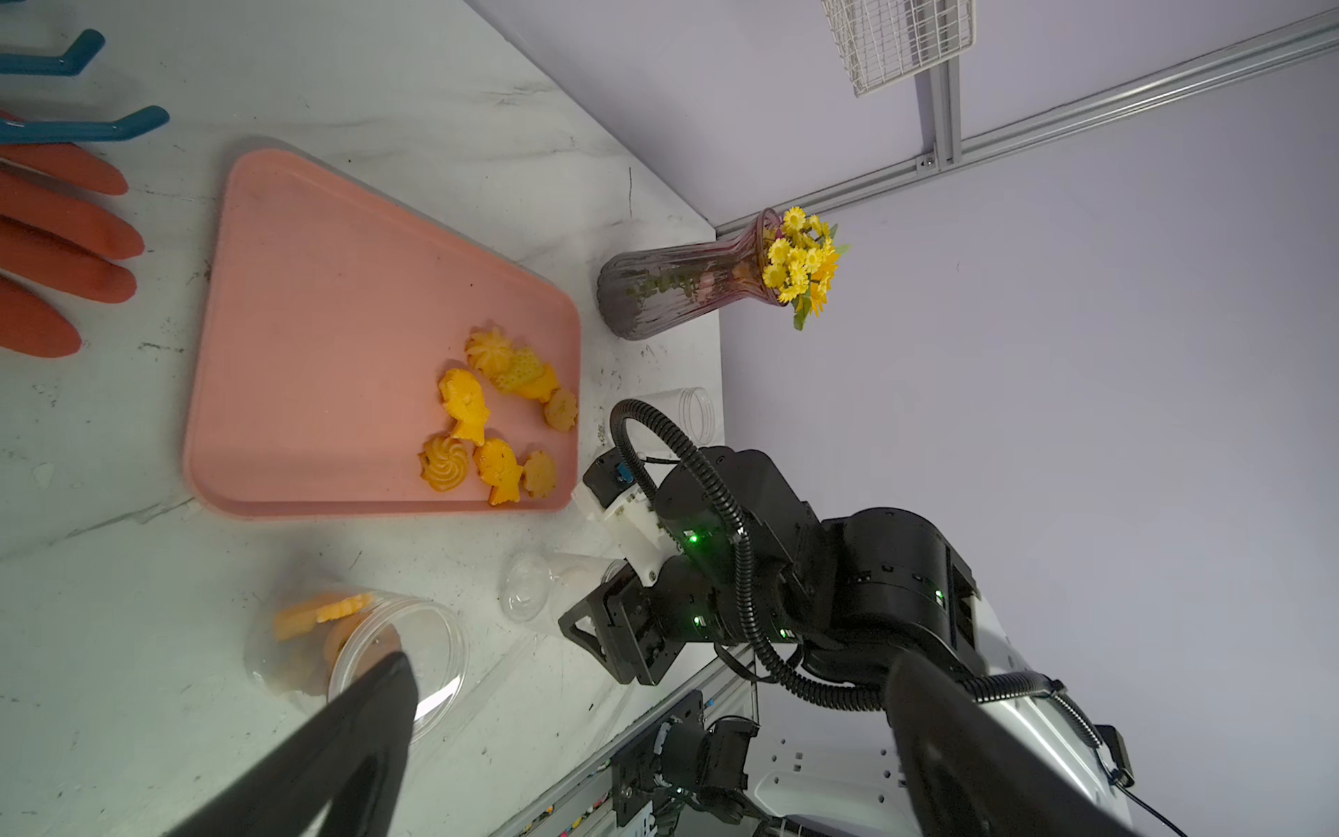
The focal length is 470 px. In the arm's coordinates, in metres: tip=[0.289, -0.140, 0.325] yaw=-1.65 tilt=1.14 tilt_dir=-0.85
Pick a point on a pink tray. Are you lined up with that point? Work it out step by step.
Pink tray: pixel (305, 327)
Spot straight below the gripper: (193, 590)
Offset right in the picture ≈ 0.027 m
Offset up in the picture ≈ 0.154 m
Picture right, in the arm's axes = (cos(yaw), sin(yaw)) = (cos(-1.65), sin(-1.65)) = (-0.079, -0.997)
Picture up, in the arm's axes = (-sin(yaw), cos(yaw)) = (0.997, -0.079)
Move = offset right × picture right + offset up × picture up = 0.027 × (-0.079, -0.997) + 0.154 × (0.997, -0.079) = (0.151, -0.039) m
Target = tip + move = (0.289, -0.140) + (0.151, -0.039) = (0.440, -0.179) m
Length of the move = √(0.151² + (-0.039)²) = 0.156 m
Lined up (within 0.02 m)? 0.156 ≥ 0.02, so no
